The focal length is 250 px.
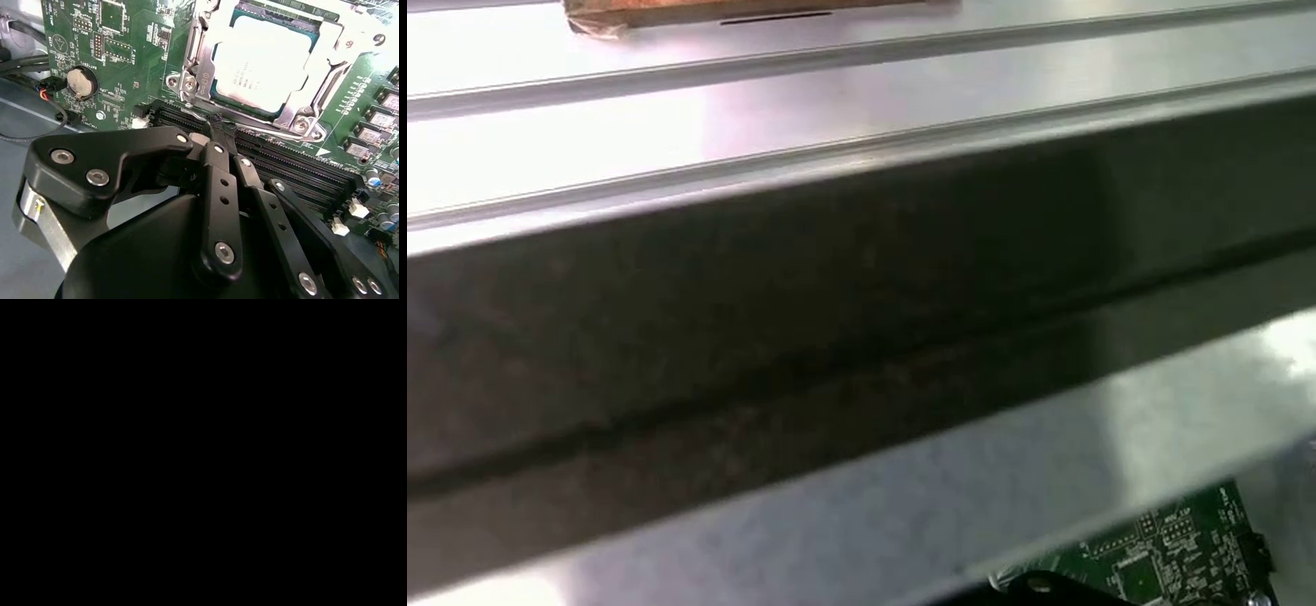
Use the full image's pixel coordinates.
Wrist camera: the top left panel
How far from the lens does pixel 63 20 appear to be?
0.516ft

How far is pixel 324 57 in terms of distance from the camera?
119mm

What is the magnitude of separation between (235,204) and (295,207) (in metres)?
0.037

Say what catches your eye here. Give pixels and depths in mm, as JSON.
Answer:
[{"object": "cpu cover", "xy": [283, 116], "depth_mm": 140}, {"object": "thin metal lever rod", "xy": [264, 129], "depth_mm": 154}, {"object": "coin battery", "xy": [81, 80], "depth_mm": 171}]

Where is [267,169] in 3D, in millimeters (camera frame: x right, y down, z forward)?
(47, 14, 169)

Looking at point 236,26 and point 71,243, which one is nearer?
point 71,243

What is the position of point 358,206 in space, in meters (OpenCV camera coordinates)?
(0.095, 0.035, 0.146)

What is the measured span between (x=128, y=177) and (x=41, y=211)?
31mm

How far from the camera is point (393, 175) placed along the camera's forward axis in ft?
0.478

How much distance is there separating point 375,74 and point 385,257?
0.388ft

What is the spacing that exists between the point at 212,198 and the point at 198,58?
0.287ft

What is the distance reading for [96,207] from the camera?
68mm

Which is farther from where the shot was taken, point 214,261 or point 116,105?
point 116,105

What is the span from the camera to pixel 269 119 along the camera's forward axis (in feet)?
0.480

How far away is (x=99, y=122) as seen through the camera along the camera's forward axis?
19.6cm

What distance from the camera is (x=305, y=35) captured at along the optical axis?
0.378 feet

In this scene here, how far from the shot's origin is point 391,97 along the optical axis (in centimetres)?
11.8

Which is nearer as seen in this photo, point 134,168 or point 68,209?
point 68,209
